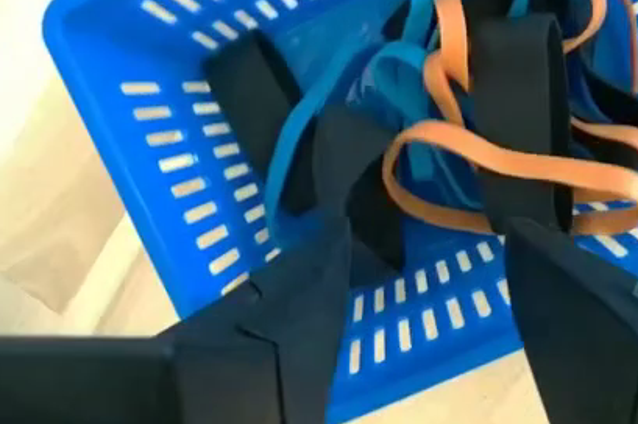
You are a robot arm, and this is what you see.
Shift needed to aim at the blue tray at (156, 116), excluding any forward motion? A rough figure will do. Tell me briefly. 3 inches to the left and 1 inch up, roughly.
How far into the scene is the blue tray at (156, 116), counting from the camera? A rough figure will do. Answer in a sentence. It's about 5 inches away.
